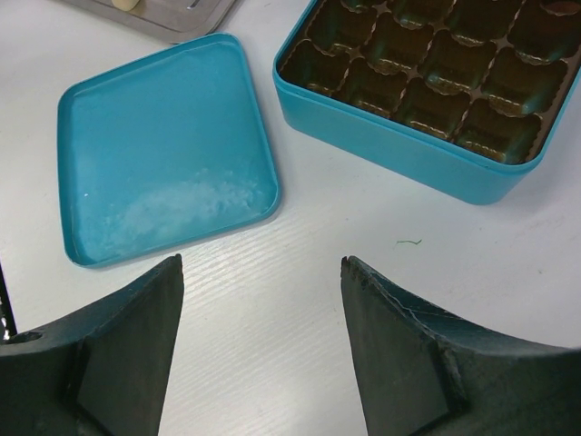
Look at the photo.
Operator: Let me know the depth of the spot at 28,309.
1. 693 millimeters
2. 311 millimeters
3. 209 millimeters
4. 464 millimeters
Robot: 2
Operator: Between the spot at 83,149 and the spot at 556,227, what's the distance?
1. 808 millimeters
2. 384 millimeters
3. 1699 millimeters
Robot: 2
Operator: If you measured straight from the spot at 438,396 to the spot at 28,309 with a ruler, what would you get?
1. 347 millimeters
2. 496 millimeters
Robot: 1
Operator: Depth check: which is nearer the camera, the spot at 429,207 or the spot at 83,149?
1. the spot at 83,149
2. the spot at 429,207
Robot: 2
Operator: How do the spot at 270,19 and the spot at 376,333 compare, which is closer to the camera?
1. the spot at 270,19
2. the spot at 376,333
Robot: 2
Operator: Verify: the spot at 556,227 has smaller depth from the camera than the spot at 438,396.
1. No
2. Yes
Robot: 1
